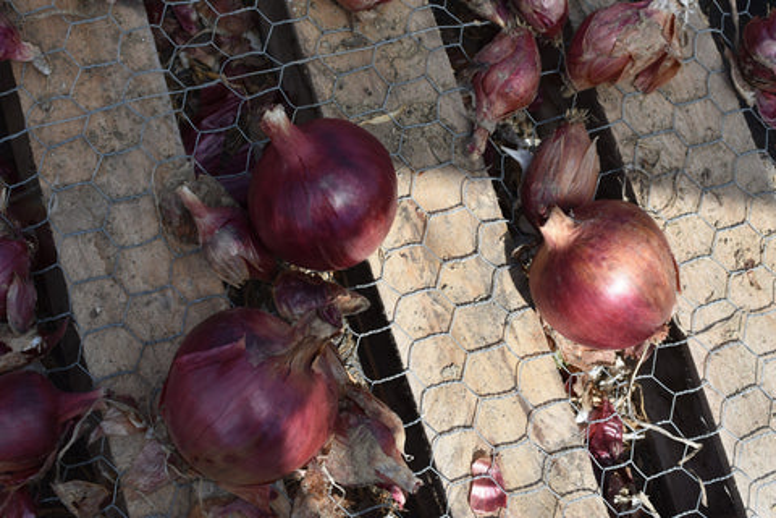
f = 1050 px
How far does the onion neck near (283, 133) lie from the point of view of this shot? (Unit: cm) Answer in a sentence.
Answer: The camera is 46.2 cm from the onion neck near (283, 133).
How far does the red onion near (251, 397) lie from the point of view of this shot? (Unit: cm) Answer in a sentence.
Answer: The camera is 43.4 cm from the red onion near (251, 397).
How far does the sunlit onion near (322, 191) lie from the point of view of this shot? (Unit: cm) Answer in a sentence.
Answer: The camera is 46.2 cm from the sunlit onion near (322, 191).
How far does the point at (694, 322) lie from the point of view of this shot? (Unit: cm) Answer in a sentence.
Answer: The camera is 55.3 cm from the point at (694, 322).
How far does the point at (598, 240) lie from the point of view of this shot? (Unit: cm) Answer in a sentence.
Answer: The camera is 49.8 cm from the point at (598, 240).
How far does the point at (658, 186) lie from the point of view of this shot? (Unit: cm) Answer in a sentence.
Answer: The camera is 56.8 cm from the point at (658, 186).
